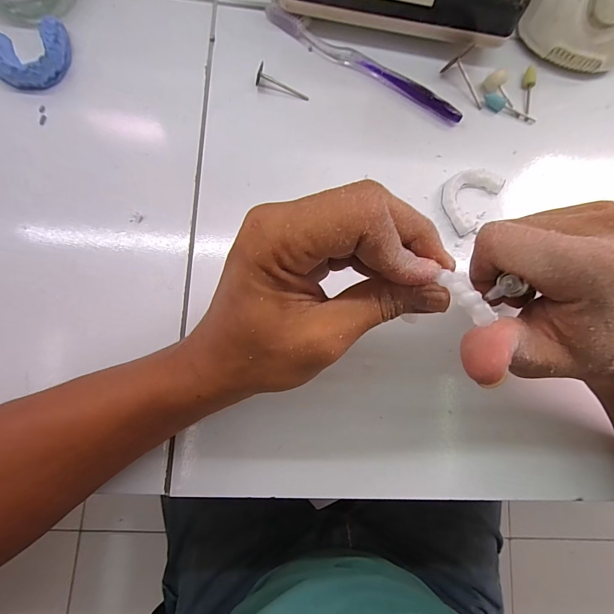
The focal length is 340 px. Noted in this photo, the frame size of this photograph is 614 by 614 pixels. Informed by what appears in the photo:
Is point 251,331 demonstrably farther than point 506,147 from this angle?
No

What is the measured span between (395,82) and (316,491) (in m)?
0.338

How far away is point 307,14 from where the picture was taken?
0.955 feet

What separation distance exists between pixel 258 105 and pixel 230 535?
52.4 cm

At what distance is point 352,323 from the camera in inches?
6.17

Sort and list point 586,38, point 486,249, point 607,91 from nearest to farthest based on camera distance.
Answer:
point 486,249
point 586,38
point 607,91

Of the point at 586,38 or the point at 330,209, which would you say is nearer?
the point at 330,209

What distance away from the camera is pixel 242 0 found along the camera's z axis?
0.309m

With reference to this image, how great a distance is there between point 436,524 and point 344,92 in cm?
52.0

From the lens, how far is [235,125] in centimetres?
28.7

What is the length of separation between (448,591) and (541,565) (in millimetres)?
767

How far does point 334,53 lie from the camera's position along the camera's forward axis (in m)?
0.299

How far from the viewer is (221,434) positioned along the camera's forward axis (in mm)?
239

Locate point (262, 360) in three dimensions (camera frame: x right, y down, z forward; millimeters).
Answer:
(-20, 25, 158)

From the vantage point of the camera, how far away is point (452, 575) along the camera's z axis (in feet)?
1.374

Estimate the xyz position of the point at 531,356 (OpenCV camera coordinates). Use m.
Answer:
(0.110, 0.024, 0.162)

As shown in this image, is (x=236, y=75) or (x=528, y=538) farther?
(x=528, y=538)

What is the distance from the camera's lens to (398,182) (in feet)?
0.938

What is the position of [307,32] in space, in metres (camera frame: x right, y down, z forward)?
(0.001, -0.233, 0.302)

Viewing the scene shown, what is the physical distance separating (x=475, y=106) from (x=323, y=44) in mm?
142

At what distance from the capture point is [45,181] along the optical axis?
536 mm

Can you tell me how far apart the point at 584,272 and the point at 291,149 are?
22.8 cm

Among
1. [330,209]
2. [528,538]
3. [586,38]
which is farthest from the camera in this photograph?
[528,538]
